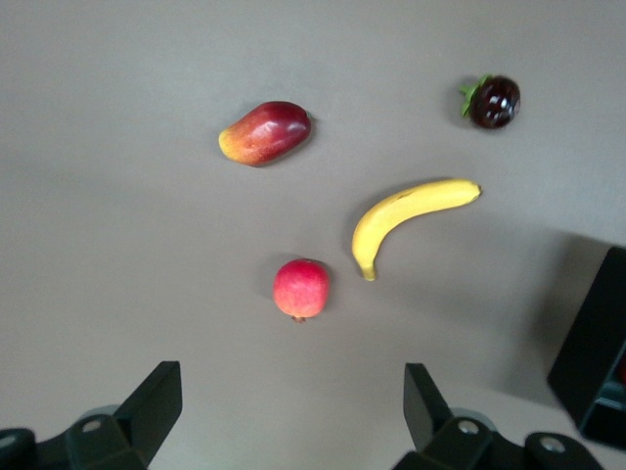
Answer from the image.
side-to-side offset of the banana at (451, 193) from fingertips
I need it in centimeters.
Estimate: 18.0 centimeters to the right.

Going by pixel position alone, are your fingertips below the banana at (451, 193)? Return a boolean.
True.

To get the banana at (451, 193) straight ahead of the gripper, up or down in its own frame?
It's up in the gripper's frame.

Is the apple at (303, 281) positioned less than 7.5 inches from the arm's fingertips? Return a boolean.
False

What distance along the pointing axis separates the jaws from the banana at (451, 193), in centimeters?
I'd say 32.1 centimeters.

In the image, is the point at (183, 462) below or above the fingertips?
The point at (183, 462) appears below the fingertips in the image.

